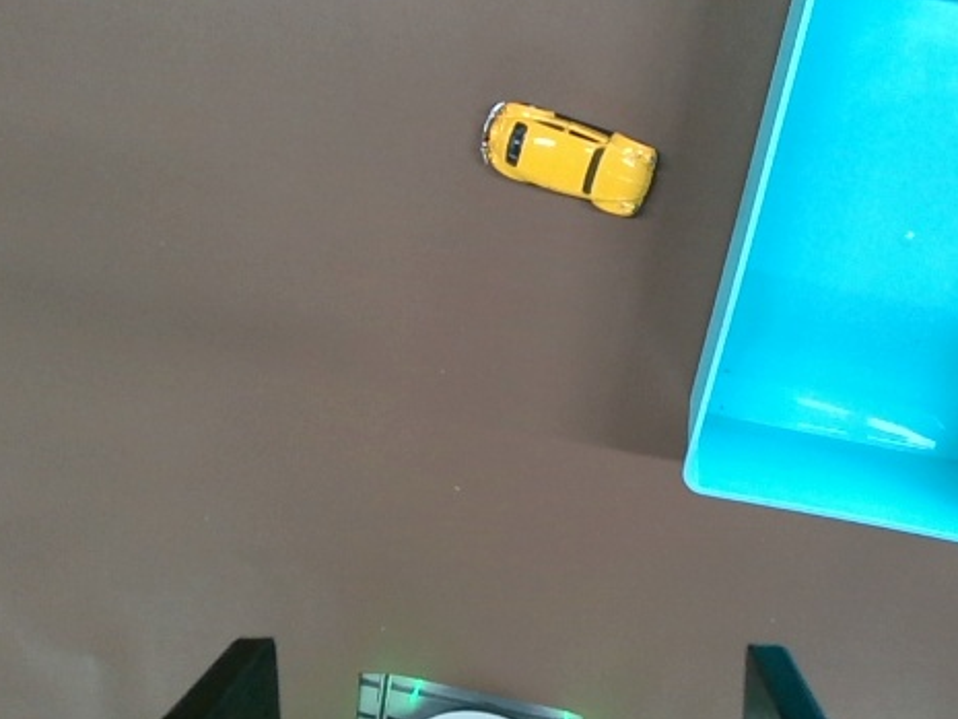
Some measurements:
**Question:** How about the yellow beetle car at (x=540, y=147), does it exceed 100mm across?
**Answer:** no

